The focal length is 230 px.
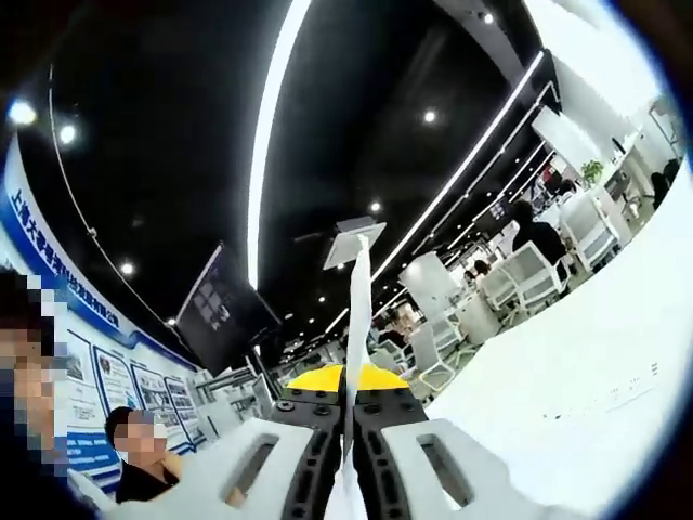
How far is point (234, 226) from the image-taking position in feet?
8.313

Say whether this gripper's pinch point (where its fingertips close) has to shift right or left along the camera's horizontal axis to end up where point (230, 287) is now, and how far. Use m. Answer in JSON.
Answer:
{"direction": "left", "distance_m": 0.434}

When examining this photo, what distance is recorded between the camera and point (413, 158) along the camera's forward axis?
3.088 meters

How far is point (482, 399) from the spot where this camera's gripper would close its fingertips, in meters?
0.570

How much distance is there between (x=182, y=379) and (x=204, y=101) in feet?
14.561

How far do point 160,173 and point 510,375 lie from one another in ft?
8.856

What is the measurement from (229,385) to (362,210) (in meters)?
4.735

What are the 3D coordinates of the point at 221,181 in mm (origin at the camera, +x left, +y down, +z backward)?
(1283, -836, -1970)

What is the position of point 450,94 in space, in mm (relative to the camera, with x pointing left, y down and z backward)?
(-1439, -2333, -2269)

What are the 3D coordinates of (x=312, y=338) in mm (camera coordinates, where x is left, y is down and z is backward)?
(962, 2094, -6048)

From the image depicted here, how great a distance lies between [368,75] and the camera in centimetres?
172.7

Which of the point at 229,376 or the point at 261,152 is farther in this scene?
the point at 229,376

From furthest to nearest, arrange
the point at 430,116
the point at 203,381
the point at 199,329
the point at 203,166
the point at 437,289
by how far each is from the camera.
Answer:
the point at 437,289 → the point at 203,381 → the point at 430,116 → the point at 203,166 → the point at 199,329

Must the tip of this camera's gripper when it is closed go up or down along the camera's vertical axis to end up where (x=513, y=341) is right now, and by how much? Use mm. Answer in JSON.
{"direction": "down", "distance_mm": 236}

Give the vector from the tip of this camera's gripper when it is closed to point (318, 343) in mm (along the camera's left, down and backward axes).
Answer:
(798, 2203, -5940)

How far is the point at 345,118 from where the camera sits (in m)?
2.111

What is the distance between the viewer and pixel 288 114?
177.5 centimetres

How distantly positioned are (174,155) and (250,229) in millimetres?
1121

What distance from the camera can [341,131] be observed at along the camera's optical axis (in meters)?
2.234

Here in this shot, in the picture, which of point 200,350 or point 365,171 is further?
point 365,171

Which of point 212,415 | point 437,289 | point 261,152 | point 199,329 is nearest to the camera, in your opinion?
point 199,329

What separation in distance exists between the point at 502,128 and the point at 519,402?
16.875 feet

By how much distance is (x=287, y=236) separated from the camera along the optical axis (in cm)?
320.8

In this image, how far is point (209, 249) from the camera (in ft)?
8.502

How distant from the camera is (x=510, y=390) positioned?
0.386 m

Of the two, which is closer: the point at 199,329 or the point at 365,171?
the point at 199,329

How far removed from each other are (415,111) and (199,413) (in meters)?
6.040
